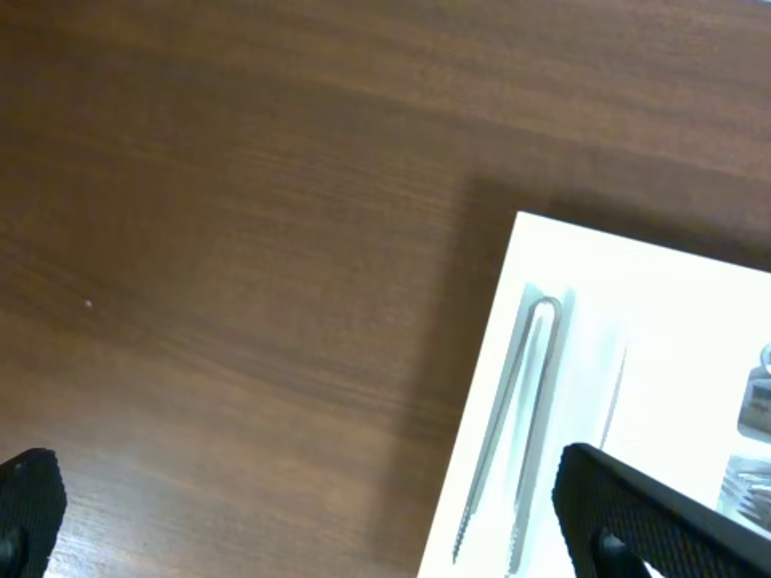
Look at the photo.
Question: Where is the tray seen at <601, 400> left-right relative to the gripper fingers, and how far?
Answer: Just about 229 millimetres to the right.

Question: What advance is still needed to bring the fingertips level with the tray seen at <601, 400>?
Answer: 262 millimetres ahead.

